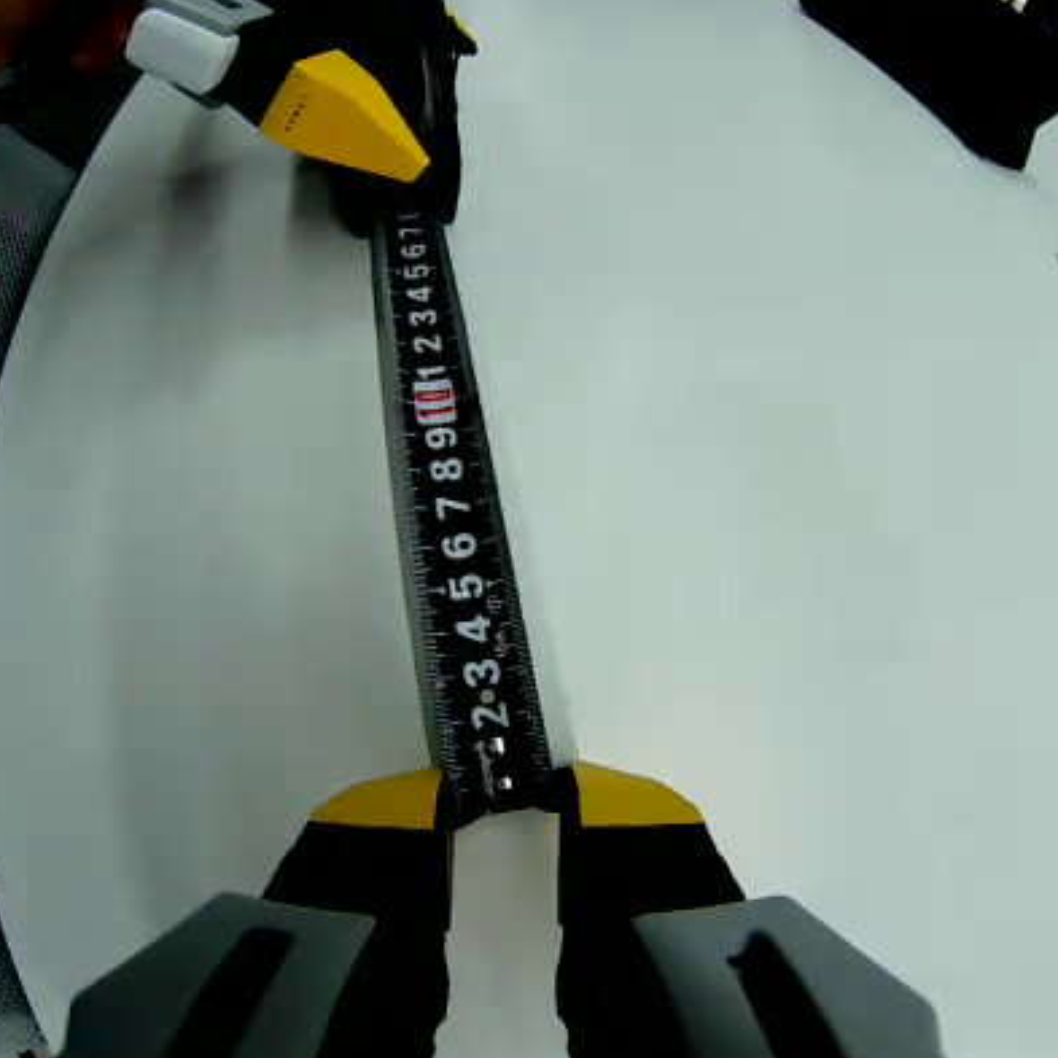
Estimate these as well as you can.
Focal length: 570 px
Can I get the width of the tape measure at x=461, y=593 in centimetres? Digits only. 2.3
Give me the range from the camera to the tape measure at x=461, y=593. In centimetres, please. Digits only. 12.1
